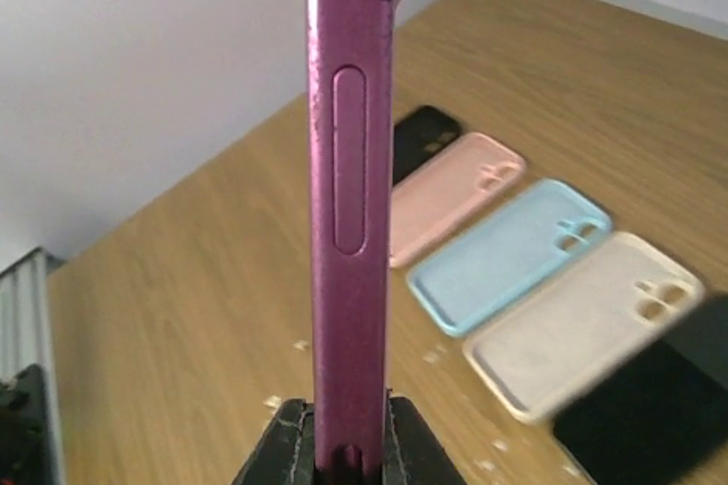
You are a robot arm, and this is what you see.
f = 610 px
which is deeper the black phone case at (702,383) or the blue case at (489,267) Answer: the blue case
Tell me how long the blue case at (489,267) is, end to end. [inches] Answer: 6.1 inches
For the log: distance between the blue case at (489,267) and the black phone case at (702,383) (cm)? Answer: 16.7 centimeters
